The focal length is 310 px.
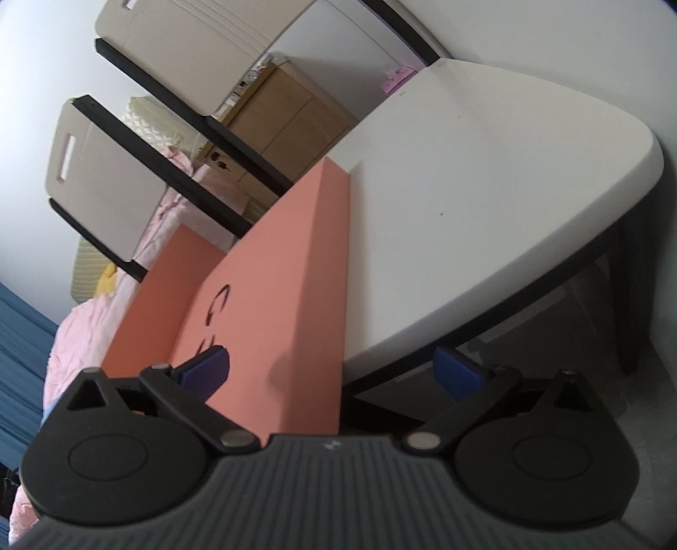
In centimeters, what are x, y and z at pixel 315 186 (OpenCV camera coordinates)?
(-1.2, -7.2, 25.6)

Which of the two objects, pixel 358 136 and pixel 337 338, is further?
pixel 358 136

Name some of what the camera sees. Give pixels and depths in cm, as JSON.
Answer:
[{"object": "white table", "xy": [486, 190], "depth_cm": 14.1}, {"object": "pink bed", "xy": [76, 338], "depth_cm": 95.4}, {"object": "wooden dresser", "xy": [292, 114], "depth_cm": 82.1}, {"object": "box", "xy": [156, 296], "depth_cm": 40.5}]

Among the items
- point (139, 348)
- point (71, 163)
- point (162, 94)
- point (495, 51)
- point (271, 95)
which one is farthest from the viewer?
point (271, 95)

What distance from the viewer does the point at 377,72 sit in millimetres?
1067

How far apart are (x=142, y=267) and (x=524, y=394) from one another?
2.629ft

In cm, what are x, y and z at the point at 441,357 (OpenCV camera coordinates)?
(4.5, 3.4, 11.9)

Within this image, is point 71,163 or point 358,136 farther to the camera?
point 71,163

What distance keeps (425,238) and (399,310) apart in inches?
1.66

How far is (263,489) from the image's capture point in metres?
0.042

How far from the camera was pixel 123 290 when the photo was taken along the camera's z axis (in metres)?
0.671

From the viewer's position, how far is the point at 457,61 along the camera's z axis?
0.272 metres

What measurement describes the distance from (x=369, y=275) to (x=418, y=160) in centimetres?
9.9

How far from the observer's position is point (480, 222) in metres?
0.133

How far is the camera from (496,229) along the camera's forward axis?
123mm

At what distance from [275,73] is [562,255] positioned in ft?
2.855

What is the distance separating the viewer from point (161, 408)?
70 millimetres

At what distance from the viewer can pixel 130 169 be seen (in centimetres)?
49.0
